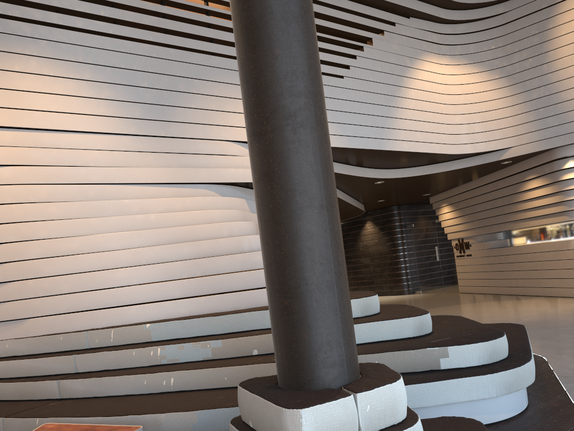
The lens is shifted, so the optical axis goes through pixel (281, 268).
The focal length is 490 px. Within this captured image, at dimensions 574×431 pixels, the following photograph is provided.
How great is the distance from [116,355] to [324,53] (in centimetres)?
525

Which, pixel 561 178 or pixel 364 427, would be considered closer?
pixel 364 427

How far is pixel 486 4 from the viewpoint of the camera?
8737 mm

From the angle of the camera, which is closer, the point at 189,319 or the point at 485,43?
the point at 189,319

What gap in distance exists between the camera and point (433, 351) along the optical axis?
3.50 metres

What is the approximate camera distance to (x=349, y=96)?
7.38 m

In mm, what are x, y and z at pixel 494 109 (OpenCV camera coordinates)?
(3846, -2885, 8929)

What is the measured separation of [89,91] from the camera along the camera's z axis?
16.8ft

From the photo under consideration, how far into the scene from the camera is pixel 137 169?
5308 millimetres

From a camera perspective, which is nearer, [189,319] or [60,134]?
[189,319]

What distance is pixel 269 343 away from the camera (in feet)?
13.2

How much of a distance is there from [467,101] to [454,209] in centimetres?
414

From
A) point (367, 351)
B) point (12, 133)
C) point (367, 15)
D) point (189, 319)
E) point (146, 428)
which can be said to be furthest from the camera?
point (367, 15)

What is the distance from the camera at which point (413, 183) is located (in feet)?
34.8

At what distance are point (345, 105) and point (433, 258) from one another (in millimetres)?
7982

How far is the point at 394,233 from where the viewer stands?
14.8 meters

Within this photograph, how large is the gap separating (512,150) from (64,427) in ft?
27.9

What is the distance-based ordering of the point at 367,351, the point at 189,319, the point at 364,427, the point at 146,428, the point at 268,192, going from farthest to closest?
the point at 189,319
the point at 367,351
the point at 146,428
the point at 268,192
the point at 364,427

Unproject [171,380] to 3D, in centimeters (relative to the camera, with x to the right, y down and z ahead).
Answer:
(-86, 87, 388)

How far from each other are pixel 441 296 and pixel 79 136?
1038 cm

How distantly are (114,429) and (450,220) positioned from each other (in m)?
11.6

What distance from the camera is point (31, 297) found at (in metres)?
4.60

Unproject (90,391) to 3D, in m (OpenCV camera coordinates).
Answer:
(-1.57, 1.01, 4.07)
